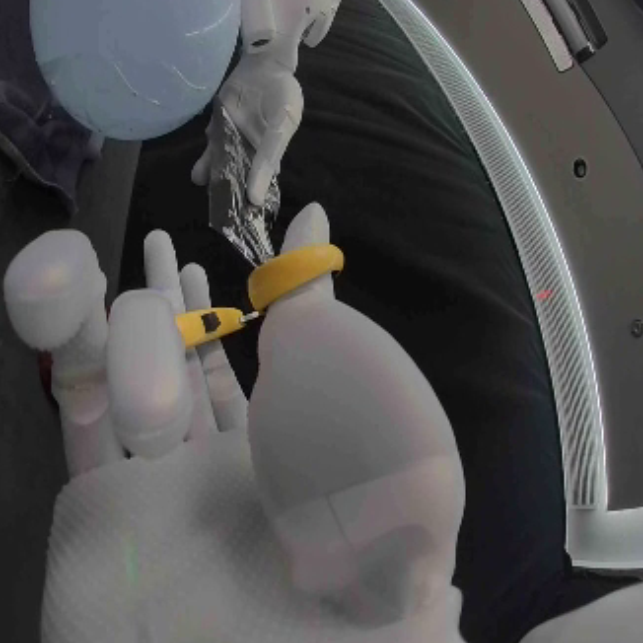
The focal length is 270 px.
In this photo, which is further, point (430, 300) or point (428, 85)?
point (428, 85)

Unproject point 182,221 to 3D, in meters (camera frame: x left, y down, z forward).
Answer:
(0.385, -0.225, 0.652)

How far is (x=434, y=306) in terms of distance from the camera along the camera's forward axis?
92.2cm

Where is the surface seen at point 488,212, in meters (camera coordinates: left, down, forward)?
(-0.856, -0.421, 1.177)

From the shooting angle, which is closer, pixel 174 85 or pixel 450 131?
pixel 174 85

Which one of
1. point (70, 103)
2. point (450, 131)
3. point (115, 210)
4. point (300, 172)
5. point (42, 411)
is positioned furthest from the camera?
point (450, 131)

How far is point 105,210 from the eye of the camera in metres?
0.259

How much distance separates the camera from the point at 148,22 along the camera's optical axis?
9.8cm

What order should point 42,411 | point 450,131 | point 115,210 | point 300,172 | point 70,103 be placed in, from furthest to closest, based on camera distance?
point 450,131 → point 300,172 → point 115,210 → point 42,411 → point 70,103

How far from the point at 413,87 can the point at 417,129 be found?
343 mm

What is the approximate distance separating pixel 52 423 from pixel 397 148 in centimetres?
128.9

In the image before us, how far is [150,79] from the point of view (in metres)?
0.127

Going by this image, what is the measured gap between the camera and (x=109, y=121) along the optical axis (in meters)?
0.131

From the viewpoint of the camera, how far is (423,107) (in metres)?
1.252

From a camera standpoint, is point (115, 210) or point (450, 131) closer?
point (115, 210)

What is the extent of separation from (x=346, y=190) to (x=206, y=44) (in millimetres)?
821

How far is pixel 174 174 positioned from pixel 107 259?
0.530 meters

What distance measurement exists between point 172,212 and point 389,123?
101.5 cm

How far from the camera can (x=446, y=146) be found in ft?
3.973

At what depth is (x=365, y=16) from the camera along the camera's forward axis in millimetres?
1445

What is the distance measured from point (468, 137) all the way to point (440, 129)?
23.0 centimetres

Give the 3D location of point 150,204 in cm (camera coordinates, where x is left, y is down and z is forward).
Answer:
(48.9, -27.5, 63.3)

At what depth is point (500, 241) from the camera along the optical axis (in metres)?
1.146
